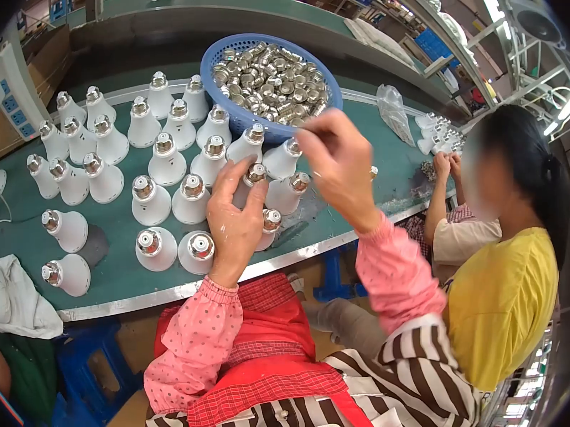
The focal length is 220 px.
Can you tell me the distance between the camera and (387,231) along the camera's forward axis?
0.244 meters

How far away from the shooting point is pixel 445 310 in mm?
295

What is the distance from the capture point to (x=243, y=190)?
12.47 inches

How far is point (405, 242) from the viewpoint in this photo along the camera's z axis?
0.254 m

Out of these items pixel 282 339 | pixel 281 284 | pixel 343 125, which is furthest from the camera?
pixel 281 284

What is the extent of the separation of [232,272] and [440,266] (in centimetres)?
59.1

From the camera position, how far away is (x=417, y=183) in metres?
0.616

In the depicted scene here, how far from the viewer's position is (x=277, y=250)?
35.9 cm

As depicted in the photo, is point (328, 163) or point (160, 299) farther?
point (160, 299)

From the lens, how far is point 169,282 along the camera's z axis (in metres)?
0.277

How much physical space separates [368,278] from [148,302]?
1.059ft

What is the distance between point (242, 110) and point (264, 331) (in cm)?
39.0

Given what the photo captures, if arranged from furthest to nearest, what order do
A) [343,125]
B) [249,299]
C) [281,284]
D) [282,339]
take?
[281,284] > [249,299] > [282,339] > [343,125]

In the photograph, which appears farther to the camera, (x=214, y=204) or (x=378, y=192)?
(x=378, y=192)

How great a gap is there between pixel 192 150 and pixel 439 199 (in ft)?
2.171

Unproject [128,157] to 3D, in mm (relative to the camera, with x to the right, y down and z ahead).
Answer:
(-270, -100, 299)

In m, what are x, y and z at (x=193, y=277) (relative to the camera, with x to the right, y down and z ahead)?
(-0.136, 0.094, 0.293)

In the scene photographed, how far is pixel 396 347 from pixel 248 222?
0.860 feet

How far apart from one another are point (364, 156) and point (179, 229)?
274mm

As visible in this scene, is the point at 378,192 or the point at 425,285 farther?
the point at 378,192

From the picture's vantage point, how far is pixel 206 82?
288 mm

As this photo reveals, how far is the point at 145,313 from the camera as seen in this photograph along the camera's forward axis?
0.753 m

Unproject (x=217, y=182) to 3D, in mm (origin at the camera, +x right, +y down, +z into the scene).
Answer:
(-91, -42, 286)
